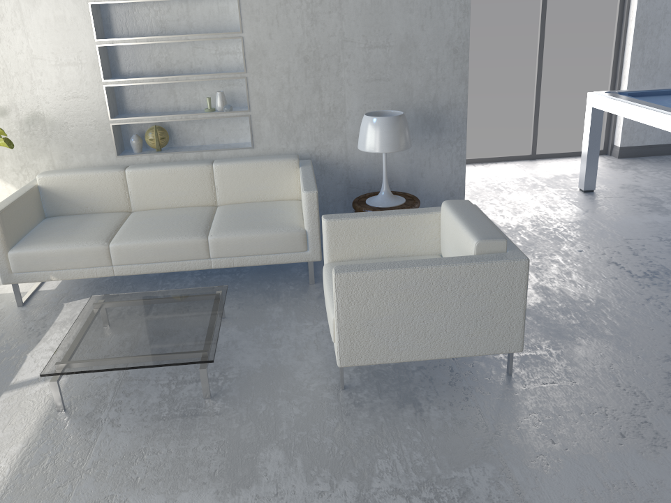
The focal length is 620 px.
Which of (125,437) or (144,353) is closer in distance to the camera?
(125,437)

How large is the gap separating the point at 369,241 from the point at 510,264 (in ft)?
2.71

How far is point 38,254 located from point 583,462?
3.00 metres

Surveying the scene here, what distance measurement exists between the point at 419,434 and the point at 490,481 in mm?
344

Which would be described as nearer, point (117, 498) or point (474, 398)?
point (117, 498)

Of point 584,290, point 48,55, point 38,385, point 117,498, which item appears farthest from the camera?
point 48,55

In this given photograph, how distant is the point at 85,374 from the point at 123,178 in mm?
1534

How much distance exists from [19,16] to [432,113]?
108 inches

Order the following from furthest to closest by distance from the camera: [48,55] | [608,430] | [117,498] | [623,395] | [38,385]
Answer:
[48,55]
[38,385]
[623,395]
[608,430]
[117,498]

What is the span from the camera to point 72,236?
366 cm

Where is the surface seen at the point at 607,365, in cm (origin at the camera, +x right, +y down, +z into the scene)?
(123, 52, 282)

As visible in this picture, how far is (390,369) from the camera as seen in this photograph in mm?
2872

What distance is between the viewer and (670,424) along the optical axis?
2.42m

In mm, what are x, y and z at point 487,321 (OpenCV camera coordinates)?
(635, 291, 2590)

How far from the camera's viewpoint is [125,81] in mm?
4032

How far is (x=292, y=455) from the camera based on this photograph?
7.73 feet

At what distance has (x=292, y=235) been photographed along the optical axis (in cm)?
363

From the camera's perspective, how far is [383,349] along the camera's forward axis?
2599 millimetres

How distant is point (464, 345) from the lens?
8.61ft

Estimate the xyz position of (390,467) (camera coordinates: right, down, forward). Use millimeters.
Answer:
(201, 788, 2273)

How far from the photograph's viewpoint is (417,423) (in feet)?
8.20

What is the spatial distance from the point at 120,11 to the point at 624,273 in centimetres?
361

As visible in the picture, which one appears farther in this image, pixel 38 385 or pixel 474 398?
pixel 38 385
